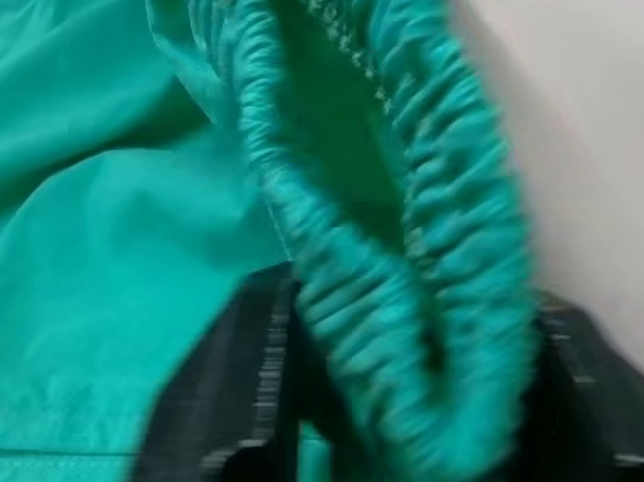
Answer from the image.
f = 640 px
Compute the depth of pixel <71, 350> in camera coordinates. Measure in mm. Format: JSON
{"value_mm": 137}
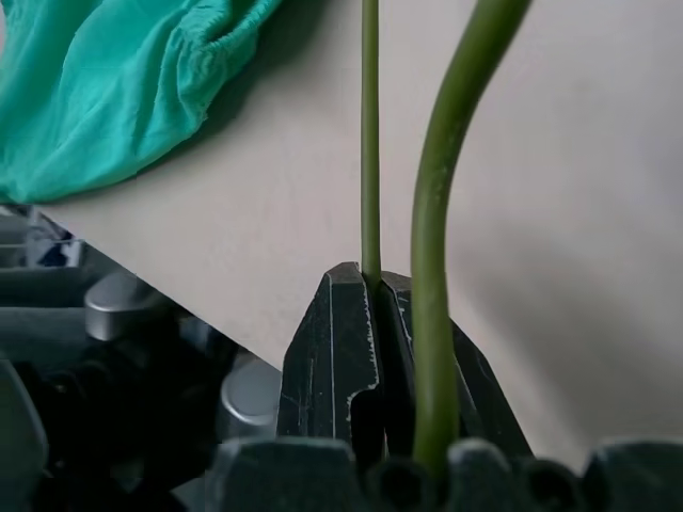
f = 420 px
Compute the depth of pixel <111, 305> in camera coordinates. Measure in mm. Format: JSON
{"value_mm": 439}
